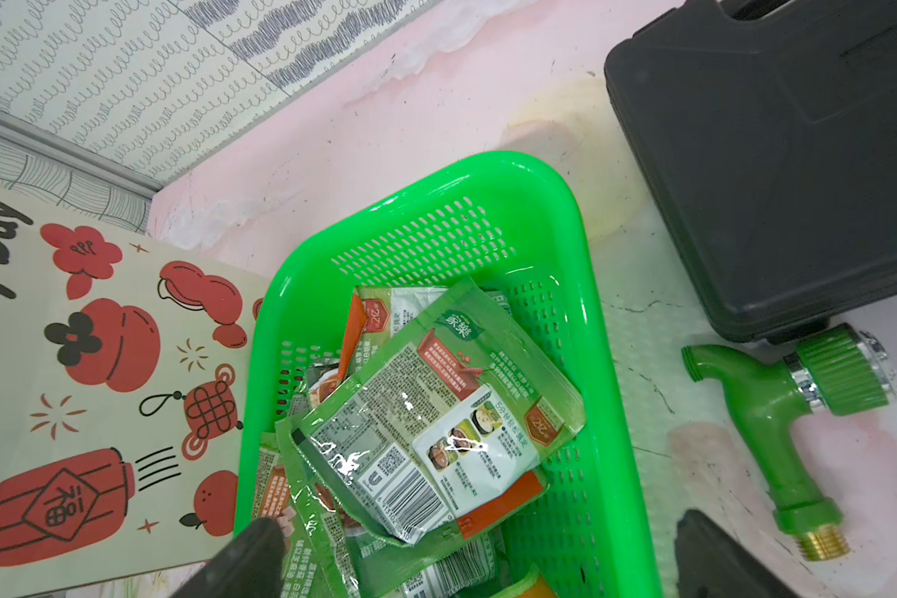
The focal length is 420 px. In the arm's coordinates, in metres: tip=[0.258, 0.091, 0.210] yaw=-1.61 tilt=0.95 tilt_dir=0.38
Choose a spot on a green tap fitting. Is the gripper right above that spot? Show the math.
Green tap fitting: pixel (834, 373)
Spot straight below the gripper: (597, 507)
Error right in the picture ≈ 0.102 m
Error up in the picture ≈ 0.054 m
Picture right, in the arm's axes = (cos(yaw), sin(yaw)) = (cos(-1.61), sin(-1.61)) = (-0.039, -0.999)
Picture up, in the arm's axes = (-sin(yaw), cos(yaw)) = (0.999, -0.039)
Move = error right × picture right + error up × picture up = 0.102 × (-0.039, -0.999) + 0.054 × (0.999, -0.039) = (0.050, -0.104) m
Target = tip + move = (0.258, 0.091) + (0.050, -0.104) = (0.308, -0.013) m
Distance to move = √(0.050² + (-0.104)²) = 0.115 m
Lined up (within 0.02 m)? 0.115 ≥ 0.02, so no
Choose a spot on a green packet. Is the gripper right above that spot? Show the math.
Green packet: pixel (431, 438)
Spot straight below the gripper: (597, 507)
Error right in the picture ≈ -0.112 m
Error up in the picture ≈ 0.033 m
Picture right, in the arm's axes = (cos(yaw), sin(yaw)) = (cos(-1.61), sin(-1.61)) = (-0.039, -0.999)
Picture up, in the arm's axes = (-sin(yaw), cos(yaw)) = (0.999, -0.039)
Move = error right × picture right + error up × picture up = -0.112 × (-0.039, -0.999) + 0.033 × (0.999, -0.039) = (0.037, 0.111) m
Target = tip + move = (0.258, 0.091) + (0.037, 0.111) = (0.295, 0.202) m
Distance to move = √(0.037² + 0.111²) = 0.117 m
Lined up (within 0.02 m)? 0.117 ≥ 0.02, so no
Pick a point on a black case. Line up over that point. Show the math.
Black case: pixel (847, 113)
Spot straight below the gripper: (597, 507)
Error right in the picture ≈ 0.127 m
Error up in the picture ≈ 0.159 m
Picture right, in the arm's axes = (cos(yaw), sin(yaw)) = (cos(-1.61), sin(-1.61)) = (-0.039, -0.999)
Picture up, in the arm's axes = (-sin(yaw), cos(yaw)) = (0.999, -0.039)
Move = error right × picture right + error up × picture up = 0.127 × (-0.039, -0.999) + 0.159 × (0.999, -0.039) = (0.154, -0.133) m
Target = tip + move = (0.258, 0.091) + (0.154, -0.133) = (0.412, -0.042) m
Distance to move = √(0.154² + (-0.133)²) = 0.203 m
Lined up before moving (within 0.02 m)? 0.203 ≥ 0.02, so no
